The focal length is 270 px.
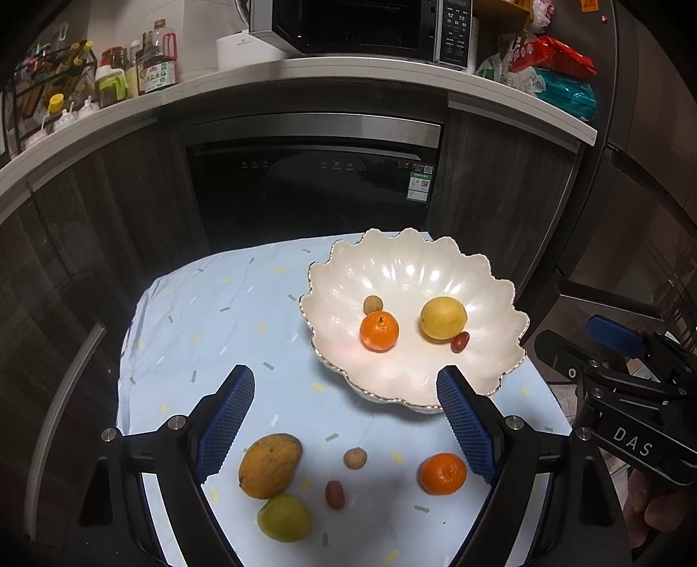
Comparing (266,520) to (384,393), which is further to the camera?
(384,393)

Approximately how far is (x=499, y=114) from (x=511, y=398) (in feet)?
1.587

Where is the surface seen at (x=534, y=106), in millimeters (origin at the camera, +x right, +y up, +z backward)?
(340, 341, -296)

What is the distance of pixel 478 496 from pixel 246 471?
0.762 ft

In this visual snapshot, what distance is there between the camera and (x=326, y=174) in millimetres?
523

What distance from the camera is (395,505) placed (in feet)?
0.647

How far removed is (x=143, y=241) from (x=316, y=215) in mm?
429

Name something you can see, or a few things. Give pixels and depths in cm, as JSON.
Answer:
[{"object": "worktop", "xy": [183, 314], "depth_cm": 34.8}, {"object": "white bowl", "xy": [492, 279], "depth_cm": 34.5}]

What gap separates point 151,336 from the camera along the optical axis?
1.026ft

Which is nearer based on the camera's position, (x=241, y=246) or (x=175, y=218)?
(x=175, y=218)

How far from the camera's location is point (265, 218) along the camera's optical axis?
0.628 m

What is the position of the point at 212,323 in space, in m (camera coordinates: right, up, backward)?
(-0.186, -0.038, -0.343)

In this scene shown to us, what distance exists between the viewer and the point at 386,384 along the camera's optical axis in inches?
11.12

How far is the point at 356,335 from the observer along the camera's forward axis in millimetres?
335

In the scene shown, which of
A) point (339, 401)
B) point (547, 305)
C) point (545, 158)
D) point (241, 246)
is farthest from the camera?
point (241, 246)

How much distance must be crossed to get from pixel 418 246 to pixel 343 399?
10.02 inches

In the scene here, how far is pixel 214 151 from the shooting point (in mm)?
505

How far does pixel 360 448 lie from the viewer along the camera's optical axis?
0.797 ft
